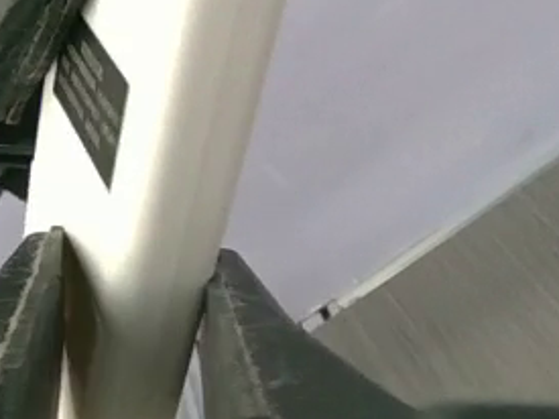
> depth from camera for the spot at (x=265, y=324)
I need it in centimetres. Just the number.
10.5
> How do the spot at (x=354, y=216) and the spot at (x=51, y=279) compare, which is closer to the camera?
spot at (x=51, y=279)
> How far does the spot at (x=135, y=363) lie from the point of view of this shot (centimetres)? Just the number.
12.6
